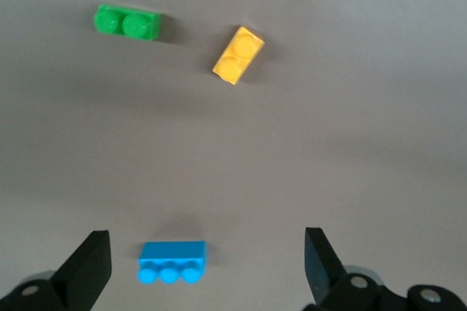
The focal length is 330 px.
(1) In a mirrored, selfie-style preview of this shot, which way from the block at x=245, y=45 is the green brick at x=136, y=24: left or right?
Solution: Right
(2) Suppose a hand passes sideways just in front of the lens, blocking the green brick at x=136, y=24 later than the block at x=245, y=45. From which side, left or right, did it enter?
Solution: Right
